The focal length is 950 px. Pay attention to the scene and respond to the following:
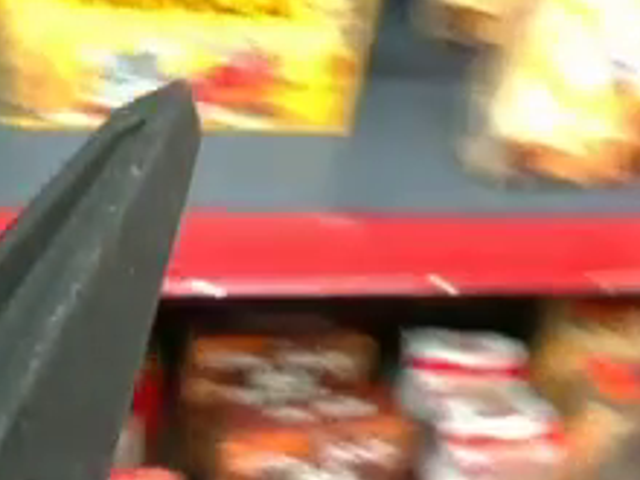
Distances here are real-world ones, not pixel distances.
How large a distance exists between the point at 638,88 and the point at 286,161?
0.627ft

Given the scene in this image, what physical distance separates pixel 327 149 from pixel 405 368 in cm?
27.6

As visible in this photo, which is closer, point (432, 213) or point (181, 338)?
point (432, 213)

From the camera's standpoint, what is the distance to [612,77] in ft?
1.572

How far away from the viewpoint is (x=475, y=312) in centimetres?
79.4

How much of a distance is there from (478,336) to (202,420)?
22.1cm

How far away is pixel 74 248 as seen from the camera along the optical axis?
0.098m

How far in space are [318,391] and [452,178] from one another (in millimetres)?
243

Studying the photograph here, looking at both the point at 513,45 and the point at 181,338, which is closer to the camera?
the point at 513,45

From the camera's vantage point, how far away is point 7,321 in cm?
9.0

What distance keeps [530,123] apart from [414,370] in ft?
0.968

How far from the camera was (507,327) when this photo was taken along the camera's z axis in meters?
0.796

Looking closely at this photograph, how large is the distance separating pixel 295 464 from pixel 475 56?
0.307m

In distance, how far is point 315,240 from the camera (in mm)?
493

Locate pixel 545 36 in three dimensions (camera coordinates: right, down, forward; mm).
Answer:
(112, -102, 463)

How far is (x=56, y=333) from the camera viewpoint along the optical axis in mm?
90

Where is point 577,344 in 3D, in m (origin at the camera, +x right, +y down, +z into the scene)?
(0.203, 0.083, 0.746)

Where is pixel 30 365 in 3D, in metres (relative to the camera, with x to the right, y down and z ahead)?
(-0.023, 0.010, 0.086)

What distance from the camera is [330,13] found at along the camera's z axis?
0.486 metres

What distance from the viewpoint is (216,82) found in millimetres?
503
